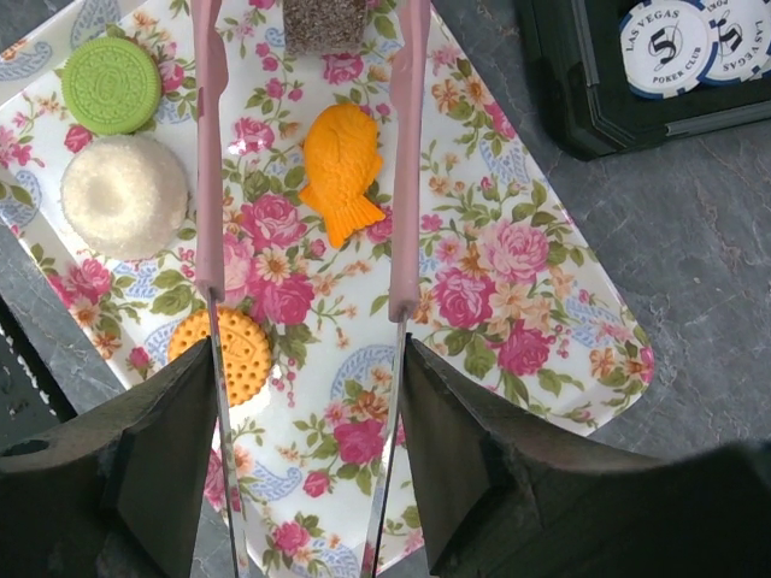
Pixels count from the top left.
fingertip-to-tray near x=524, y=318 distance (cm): 14.8
